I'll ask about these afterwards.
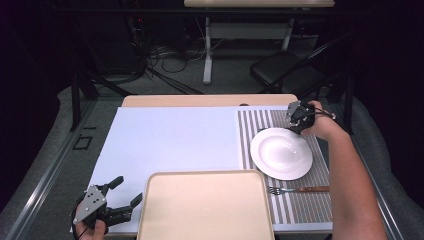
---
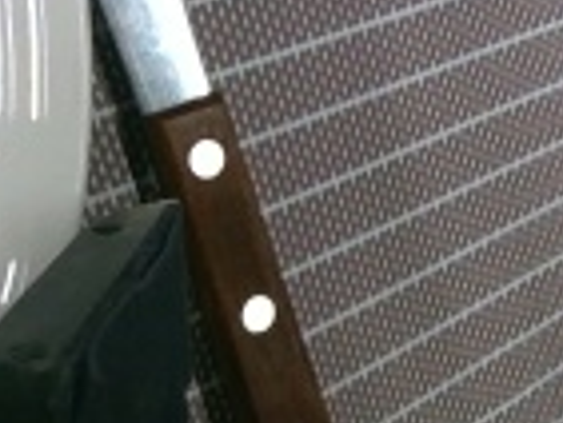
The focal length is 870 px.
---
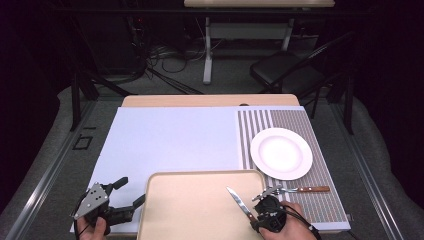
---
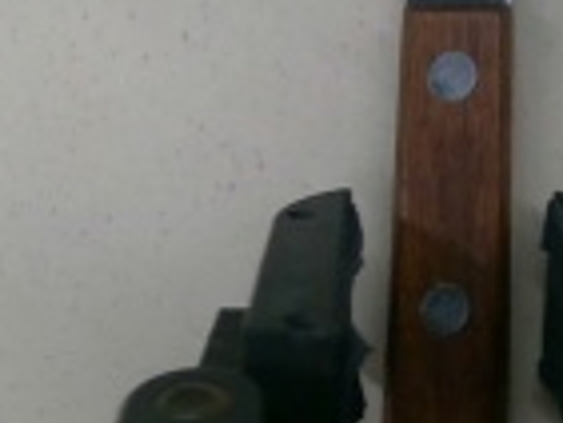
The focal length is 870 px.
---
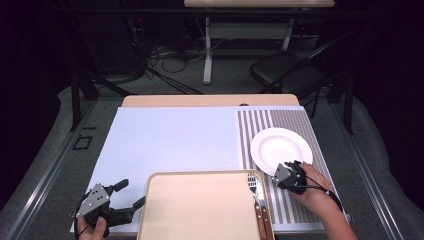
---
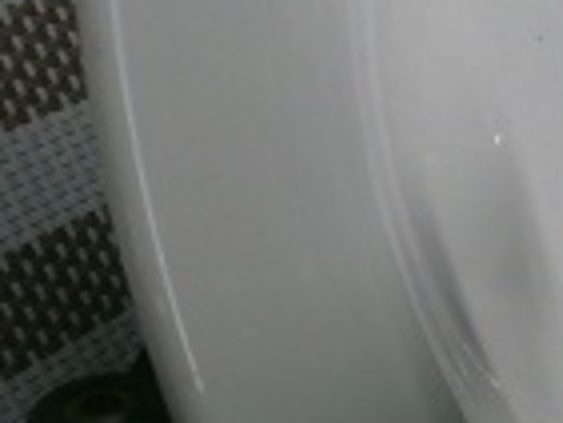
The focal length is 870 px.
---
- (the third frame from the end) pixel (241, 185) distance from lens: 12.1 centimeters.
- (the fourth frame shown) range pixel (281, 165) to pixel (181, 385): 5.3 centimeters.
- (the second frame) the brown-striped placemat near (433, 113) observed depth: 17.3 centimeters.
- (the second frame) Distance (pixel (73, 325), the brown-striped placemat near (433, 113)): 11.4 centimeters.
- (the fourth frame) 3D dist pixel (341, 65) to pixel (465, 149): 3.1 centimeters.
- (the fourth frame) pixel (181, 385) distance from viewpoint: 7.1 centimeters.
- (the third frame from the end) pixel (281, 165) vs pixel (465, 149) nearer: Pixel (465, 149).
